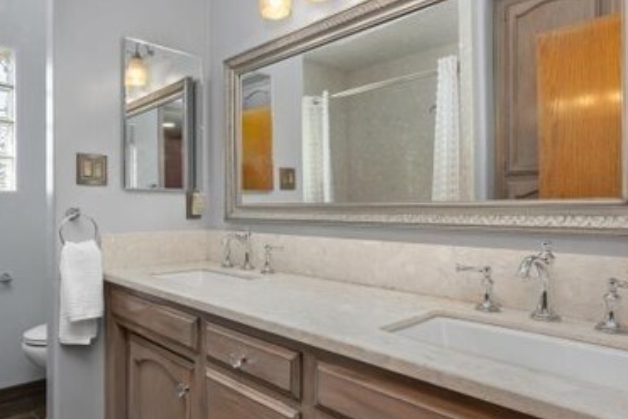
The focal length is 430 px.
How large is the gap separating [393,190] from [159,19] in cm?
141

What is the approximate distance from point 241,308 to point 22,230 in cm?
188

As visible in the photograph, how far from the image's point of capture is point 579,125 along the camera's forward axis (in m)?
1.22

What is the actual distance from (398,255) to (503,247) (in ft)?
1.06

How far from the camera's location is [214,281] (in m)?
1.83

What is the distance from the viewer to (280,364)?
1080mm

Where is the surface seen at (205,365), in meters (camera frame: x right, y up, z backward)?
(-0.35, -0.49, -1.31)

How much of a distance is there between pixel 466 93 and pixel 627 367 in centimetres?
80

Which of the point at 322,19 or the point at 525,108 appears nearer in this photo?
the point at 525,108

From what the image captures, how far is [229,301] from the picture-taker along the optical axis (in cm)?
126

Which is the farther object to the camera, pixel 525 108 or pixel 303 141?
pixel 303 141

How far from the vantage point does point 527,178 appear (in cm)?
129

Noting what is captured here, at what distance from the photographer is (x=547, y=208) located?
1.25 m

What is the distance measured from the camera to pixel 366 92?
5.37ft

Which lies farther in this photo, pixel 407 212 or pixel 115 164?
pixel 115 164

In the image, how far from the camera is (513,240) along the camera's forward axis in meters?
1.32

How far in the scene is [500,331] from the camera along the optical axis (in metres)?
1.20

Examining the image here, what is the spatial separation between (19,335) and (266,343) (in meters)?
2.01

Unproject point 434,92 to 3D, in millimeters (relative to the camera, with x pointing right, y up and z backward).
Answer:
(364, 373, -1461)

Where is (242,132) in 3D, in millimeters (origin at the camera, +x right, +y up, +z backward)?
(-360, 371, -2072)

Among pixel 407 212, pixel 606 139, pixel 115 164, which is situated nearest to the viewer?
pixel 606 139

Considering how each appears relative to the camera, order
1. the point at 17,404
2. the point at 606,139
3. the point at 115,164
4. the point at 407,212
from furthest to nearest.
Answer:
the point at 17,404, the point at 115,164, the point at 407,212, the point at 606,139

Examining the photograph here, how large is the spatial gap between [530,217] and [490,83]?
39 centimetres
